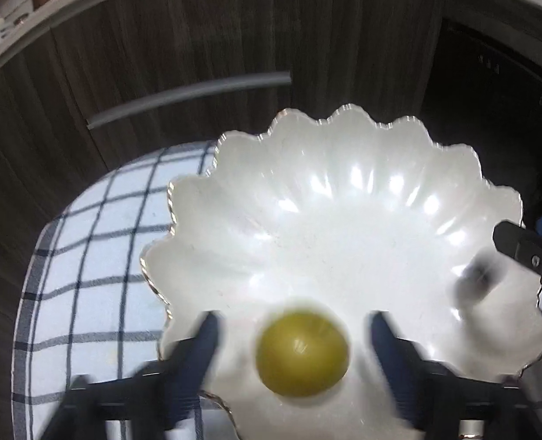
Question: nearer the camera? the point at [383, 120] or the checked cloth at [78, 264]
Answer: checked cloth at [78, 264]

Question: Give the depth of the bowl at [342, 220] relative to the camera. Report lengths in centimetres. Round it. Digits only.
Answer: 23

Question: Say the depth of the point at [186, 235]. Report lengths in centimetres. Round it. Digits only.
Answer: 18

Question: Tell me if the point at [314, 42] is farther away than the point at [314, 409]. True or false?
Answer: true

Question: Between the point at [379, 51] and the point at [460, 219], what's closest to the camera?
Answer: point at [460, 219]

